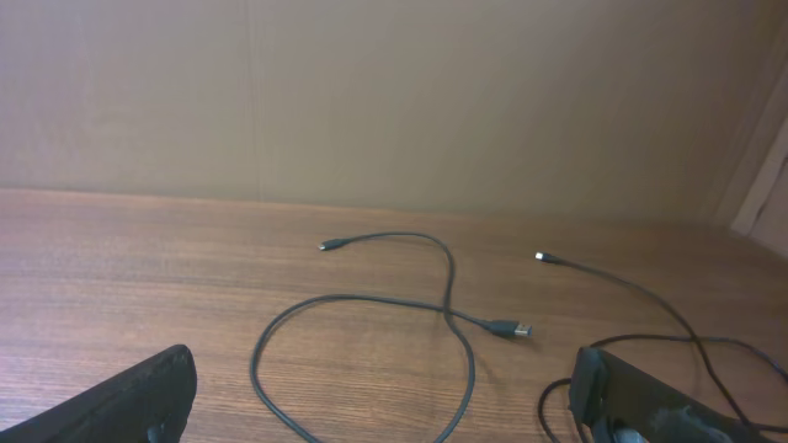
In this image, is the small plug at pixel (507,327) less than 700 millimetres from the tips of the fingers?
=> yes
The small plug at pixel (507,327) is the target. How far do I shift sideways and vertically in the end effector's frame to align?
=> 110 millimetres to the right; 177 millimetres down
